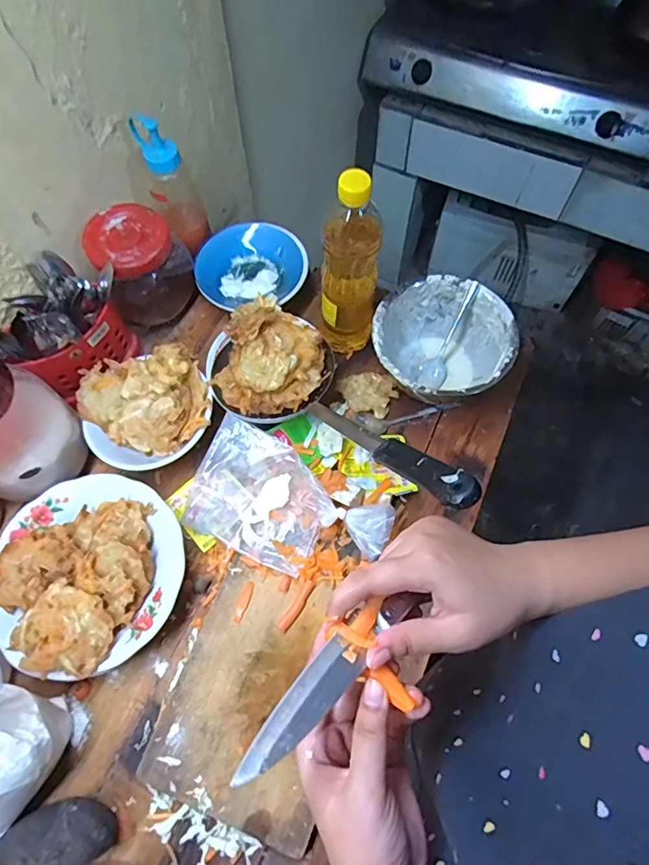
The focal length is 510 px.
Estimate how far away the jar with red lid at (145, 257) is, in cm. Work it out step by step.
Edge pixels: (108, 207), (176, 320)
True span ≈ 17.5 cm
Span in pixels = √((176 - 108)² + (320 - 207)²) = 132 px
Depth = focal length × true span / span in pixels = 510 × 17.5 / 132 = 67.6 cm
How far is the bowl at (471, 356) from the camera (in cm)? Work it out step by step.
Edge pixels: (371, 339), (520, 339)
True span ≈ 19.2 cm
Span in pixels = 520 - 371 = 149 px
Depth = focal length × true span / span in pixels = 510 × 19.2 / 149 = 65.7 cm
